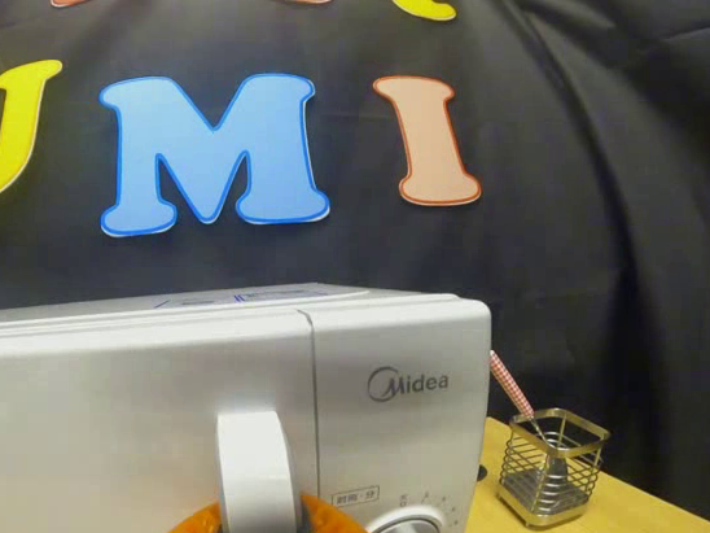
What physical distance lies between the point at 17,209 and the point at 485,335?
2.143ft

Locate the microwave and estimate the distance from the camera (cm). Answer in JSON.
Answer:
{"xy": [49, 461], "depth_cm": 10.3}

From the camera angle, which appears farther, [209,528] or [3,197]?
[3,197]

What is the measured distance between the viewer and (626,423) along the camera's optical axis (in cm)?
60.4

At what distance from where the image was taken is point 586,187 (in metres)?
0.725

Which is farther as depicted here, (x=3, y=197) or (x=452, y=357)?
(x=3, y=197)

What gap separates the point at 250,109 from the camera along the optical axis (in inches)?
24.14

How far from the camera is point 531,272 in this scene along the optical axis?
699 mm

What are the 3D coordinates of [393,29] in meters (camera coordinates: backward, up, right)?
(-0.726, 0.548, 0.104)

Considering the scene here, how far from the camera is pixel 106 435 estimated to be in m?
0.112

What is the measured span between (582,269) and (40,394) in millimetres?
787

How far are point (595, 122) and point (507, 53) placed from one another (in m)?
0.249

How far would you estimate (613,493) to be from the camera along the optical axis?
0.335m

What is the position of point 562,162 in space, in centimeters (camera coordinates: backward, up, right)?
(-73.0, 24.1, 40.5)

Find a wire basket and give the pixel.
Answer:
(551, 466)

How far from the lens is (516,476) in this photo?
0.355 m

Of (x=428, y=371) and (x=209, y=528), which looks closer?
(x=209, y=528)

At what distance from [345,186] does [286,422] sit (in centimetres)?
54.9

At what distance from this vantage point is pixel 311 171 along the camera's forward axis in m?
0.629
